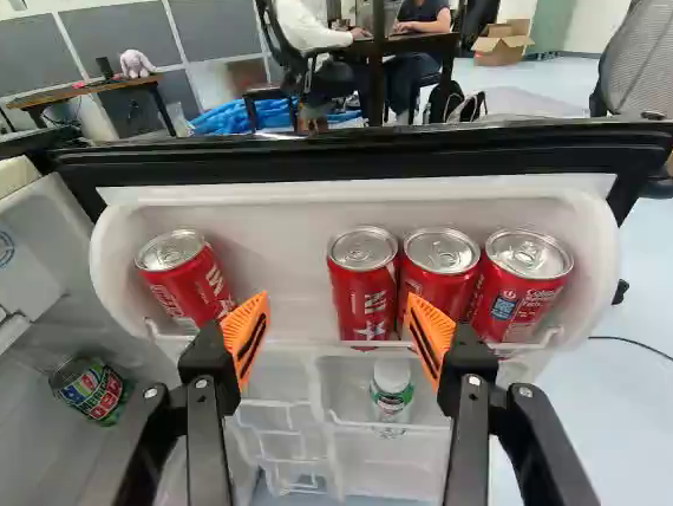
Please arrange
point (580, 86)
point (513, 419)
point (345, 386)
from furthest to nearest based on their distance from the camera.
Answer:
point (580, 86) → point (345, 386) → point (513, 419)

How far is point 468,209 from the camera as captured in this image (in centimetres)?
22.1

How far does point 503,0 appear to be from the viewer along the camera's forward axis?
4.96 metres

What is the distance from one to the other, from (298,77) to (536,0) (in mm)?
5481

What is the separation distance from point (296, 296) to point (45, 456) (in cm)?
60.0

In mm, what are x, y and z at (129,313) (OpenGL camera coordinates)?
(-177, -52, -241)

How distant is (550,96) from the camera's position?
10.574 ft

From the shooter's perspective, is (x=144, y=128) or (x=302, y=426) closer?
(x=302, y=426)

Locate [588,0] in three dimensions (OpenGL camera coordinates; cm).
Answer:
(428.5, 428.8, -453.0)

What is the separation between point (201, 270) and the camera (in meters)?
0.23

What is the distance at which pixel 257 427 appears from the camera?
0.40 meters

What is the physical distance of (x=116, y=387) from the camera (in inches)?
16.59

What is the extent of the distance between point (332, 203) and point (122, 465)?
188mm

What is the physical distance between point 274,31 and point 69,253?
218.9 cm

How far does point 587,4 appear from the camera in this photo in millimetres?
4558

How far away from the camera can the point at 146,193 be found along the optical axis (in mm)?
235

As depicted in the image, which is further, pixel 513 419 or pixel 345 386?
pixel 345 386

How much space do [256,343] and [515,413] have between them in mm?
132

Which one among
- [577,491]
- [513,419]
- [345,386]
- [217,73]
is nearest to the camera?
[577,491]

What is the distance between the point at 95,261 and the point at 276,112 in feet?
10.68

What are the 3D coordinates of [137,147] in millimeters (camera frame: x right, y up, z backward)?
(-157, 84, -223)

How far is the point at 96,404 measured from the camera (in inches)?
15.66
